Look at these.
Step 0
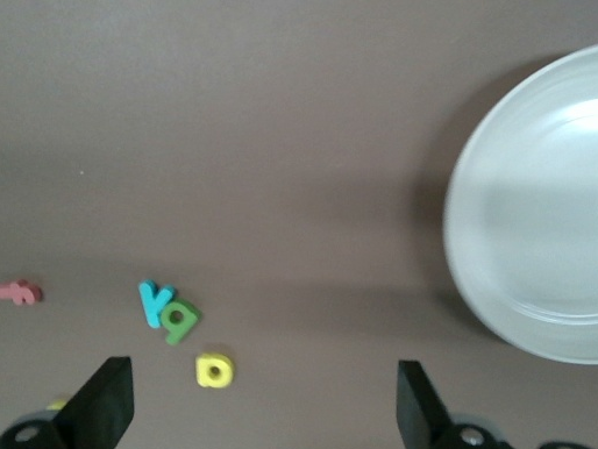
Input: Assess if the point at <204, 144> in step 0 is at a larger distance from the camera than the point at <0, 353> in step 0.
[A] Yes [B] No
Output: B
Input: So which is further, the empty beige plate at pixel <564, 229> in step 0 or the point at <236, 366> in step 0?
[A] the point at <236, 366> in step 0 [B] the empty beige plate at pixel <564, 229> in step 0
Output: A
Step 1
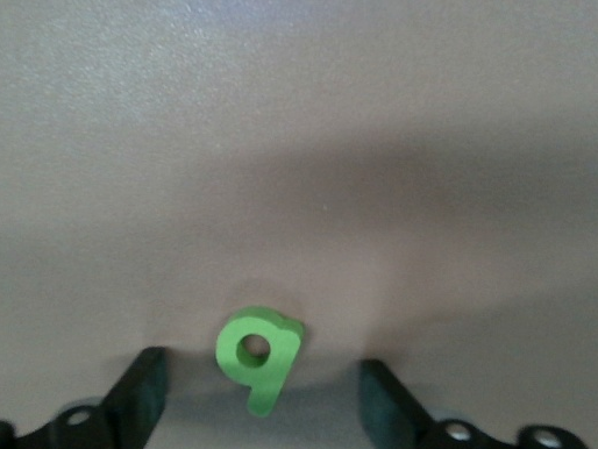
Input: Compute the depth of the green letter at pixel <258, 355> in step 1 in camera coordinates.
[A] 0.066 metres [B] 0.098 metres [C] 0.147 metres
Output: C
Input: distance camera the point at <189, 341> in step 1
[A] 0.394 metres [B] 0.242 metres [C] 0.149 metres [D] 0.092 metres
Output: C
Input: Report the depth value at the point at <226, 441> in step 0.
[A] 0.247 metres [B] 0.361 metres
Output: B
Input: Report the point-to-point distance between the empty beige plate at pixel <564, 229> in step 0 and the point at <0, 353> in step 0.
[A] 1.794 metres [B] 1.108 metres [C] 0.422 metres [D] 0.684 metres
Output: C
